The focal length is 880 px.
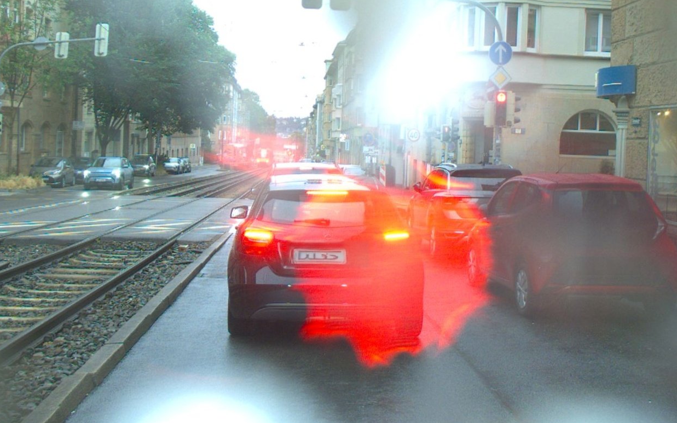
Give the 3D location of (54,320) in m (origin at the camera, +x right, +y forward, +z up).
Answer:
(-2.95, 9.18, -1.08)

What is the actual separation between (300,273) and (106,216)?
1567cm

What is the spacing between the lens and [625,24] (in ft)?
61.5

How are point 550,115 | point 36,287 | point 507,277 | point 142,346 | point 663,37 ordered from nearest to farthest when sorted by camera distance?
point 142,346, point 507,277, point 36,287, point 663,37, point 550,115

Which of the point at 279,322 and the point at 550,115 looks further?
the point at 550,115

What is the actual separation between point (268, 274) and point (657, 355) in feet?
13.3

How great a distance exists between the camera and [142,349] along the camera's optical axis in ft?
24.0

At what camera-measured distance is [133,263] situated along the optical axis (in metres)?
14.3

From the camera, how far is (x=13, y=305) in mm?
10173

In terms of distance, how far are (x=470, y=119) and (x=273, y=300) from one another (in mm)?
28506

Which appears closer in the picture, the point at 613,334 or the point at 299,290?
the point at 299,290

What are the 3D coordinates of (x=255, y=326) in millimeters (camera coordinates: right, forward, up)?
(-714, 7619, -936)

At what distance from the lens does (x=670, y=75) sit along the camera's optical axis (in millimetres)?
16471

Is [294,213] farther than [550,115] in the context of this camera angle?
No

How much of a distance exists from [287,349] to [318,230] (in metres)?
1.00

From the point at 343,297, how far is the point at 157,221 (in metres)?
14.8

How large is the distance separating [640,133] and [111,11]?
43929 millimetres

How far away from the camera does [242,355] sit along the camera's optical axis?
7.40 metres

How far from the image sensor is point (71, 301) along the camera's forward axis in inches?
407

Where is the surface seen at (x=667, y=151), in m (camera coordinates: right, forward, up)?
(6.44, 17.35, 1.12)

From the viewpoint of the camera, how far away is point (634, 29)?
18309 millimetres

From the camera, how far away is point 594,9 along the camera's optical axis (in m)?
34.5

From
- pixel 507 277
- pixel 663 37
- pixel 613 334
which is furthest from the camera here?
pixel 663 37
